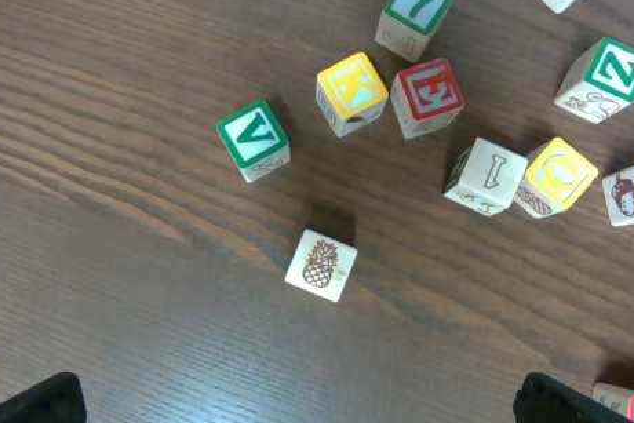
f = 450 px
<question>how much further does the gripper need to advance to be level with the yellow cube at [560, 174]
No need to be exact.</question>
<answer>About 16 centimeters</answer>
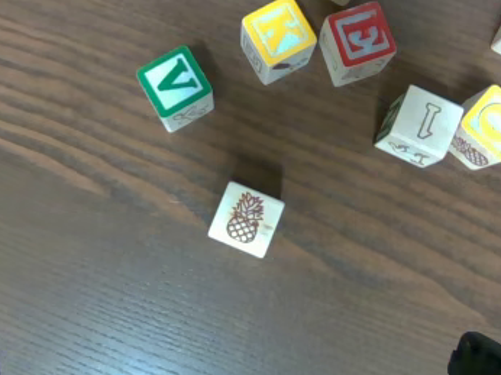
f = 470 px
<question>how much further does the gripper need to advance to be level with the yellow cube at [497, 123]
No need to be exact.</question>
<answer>About 16 centimeters</answer>
